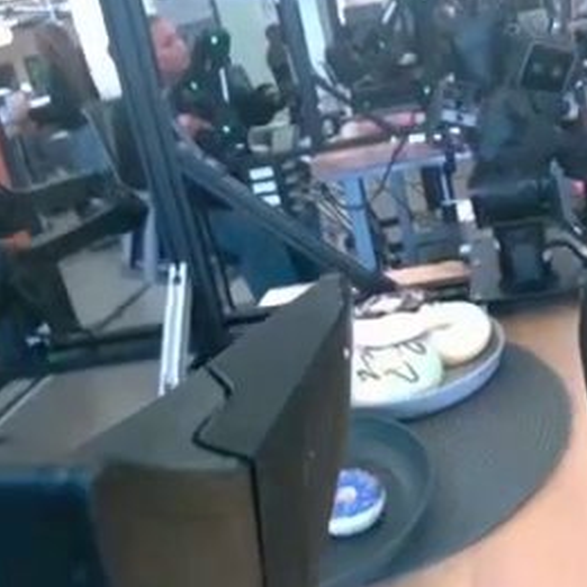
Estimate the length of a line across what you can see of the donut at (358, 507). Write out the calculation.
Actual span ≈ 4.1 cm
Edge pixels: (353, 533), (366, 471)
Apparent span = √((366 − 353)² + (533 − 471)²) = 63 px
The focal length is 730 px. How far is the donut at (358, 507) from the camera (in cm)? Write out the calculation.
Depth = focal length × actual span ÷ apparent span = 730 × 4.1 ÷ 63 = 47.5 cm
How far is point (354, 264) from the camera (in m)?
0.790
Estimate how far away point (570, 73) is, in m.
0.624
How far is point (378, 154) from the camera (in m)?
2.070
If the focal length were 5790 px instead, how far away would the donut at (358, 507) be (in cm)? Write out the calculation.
Depth = focal length × actual span ÷ apparent span = 5790 × 4.1 ÷ 63 = 376.8 cm
